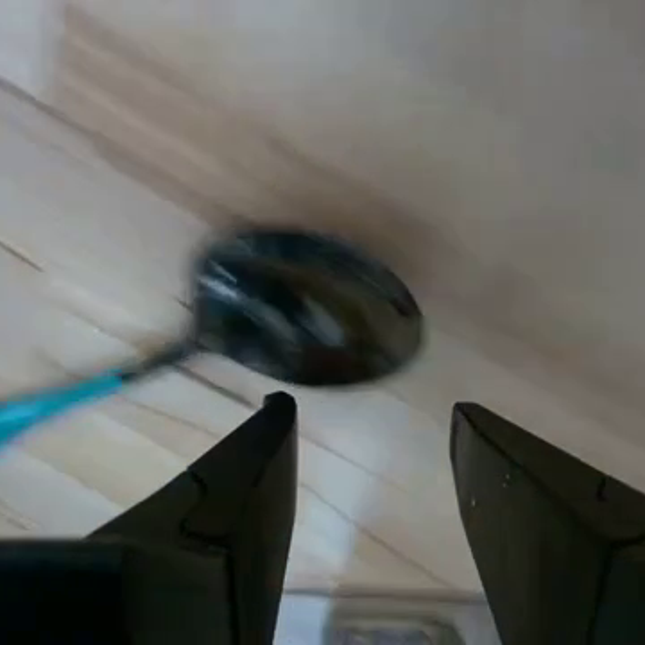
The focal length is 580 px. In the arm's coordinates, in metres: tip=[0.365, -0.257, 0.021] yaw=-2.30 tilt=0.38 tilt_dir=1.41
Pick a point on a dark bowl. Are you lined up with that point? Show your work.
Dark bowl: pixel (307, 330)
Where the gripper would land: (394, 386)
Error right in the image: about -0.017 m
Error up in the image: about 0.014 m
Image right, in the arm's axes = (cos(yaw), sin(yaw)) = (cos(-2.30), sin(-2.30)) = (-0.666, -0.746)
Image up, in the arm's axes = (-sin(yaw), cos(yaw)) = (0.746, -0.666)
Move = error right * image right + error up * image up = -0.017 * (-0.666, -0.746) + 0.014 * (0.746, -0.666) = (0.022, 0.003) m
New position = tip + move = (0.365, -0.257) + (0.022, 0.003) = (0.387, -0.254) m
Length of the move = sqrt(0.022^2 + 0.003^2) = 0.022 m
Lined up (within 0.02 m)? 0.022 >= 0.02, so no
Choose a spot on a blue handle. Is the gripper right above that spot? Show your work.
Blue handle: pixel (18, 418)
Where the gripper would land: (394, 386)
Error right in the image: about -0.125 m
Error up in the image: about -0.052 m
Image right, in the arm's axes = (cos(yaw), sin(yaw)) = (cos(-2.30), sin(-2.30)) = (-0.666, -0.746)
Image up, in the arm's axes = (-sin(yaw), cos(yaw)) = (0.746, -0.666)
Move = error right * image right + error up * image up = -0.125 * (-0.666, -0.746) + (-0.052) * (0.746, -0.666) = (0.044, 0.128) m
New position = tip + move = (0.365, -0.257) + (0.044, 0.128) = (0.409, -0.129) m
Length of the move = sqrt(0.044^2 + 0.128^2) = 0.135 m
Lined up (within 0.02 m)? 0.135 >= 0.02, so no
